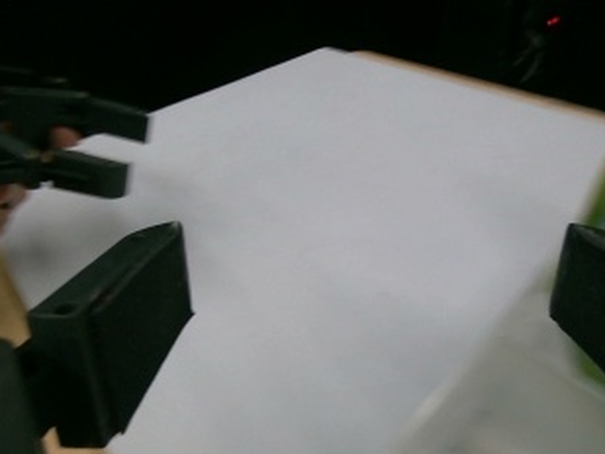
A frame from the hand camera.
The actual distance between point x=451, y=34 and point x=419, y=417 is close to 155 centimeters.
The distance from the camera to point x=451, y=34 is 146 centimeters.
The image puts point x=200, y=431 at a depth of 22 centimeters.
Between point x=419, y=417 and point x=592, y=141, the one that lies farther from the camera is point x=592, y=141.
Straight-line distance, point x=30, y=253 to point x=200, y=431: 22 centimeters.
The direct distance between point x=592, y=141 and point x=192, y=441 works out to 39 centimeters.
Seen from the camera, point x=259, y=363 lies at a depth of 24 centimeters.
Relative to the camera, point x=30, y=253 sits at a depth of 34 centimeters.
